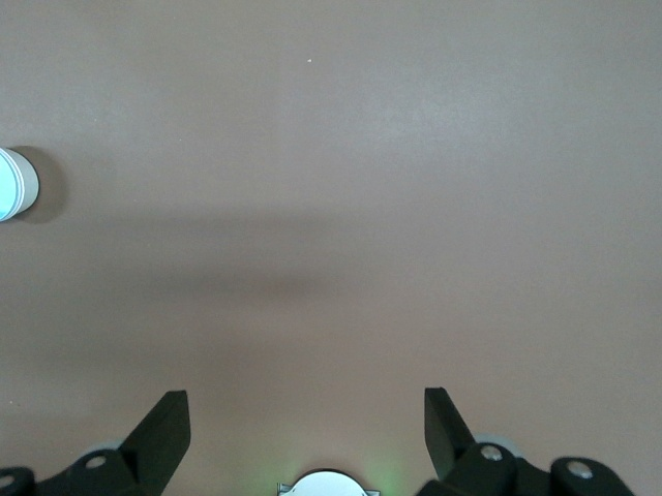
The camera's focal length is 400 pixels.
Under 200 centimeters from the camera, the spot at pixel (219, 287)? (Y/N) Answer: Y.
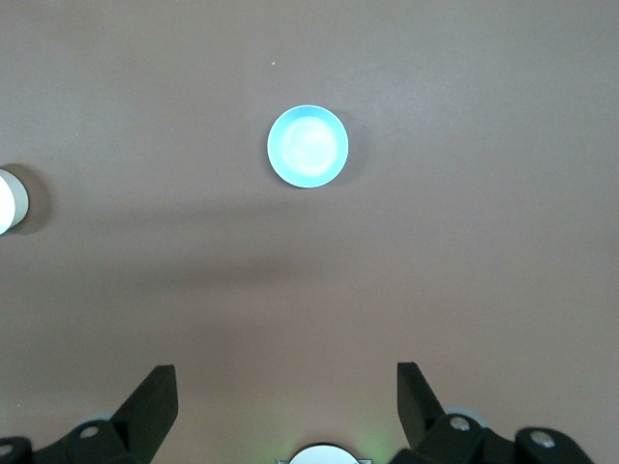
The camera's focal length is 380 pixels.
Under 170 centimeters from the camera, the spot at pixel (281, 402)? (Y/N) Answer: Y.
